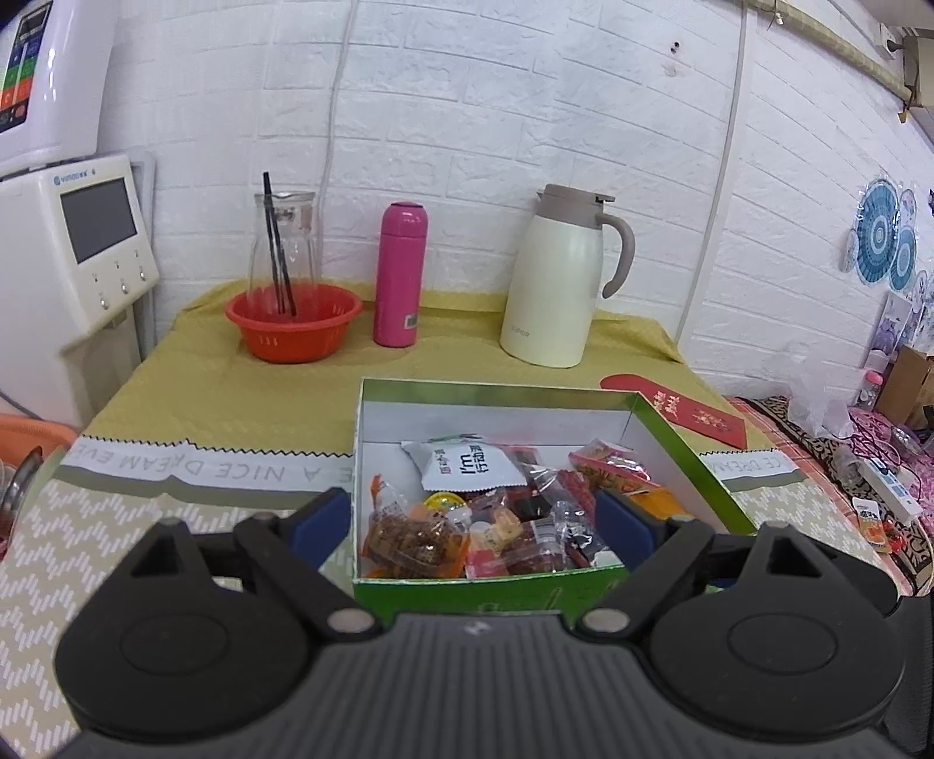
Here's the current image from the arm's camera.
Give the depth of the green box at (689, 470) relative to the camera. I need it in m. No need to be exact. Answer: ~0.35 m
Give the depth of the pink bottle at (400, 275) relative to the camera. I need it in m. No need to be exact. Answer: ~0.56 m
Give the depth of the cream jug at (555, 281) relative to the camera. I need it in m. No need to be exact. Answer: ~0.58 m
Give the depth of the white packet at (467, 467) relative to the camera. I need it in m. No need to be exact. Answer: ~0.33 m
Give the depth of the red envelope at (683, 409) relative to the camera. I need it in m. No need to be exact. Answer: ~0.57 m
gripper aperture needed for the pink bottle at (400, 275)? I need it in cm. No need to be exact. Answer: ~6 cm
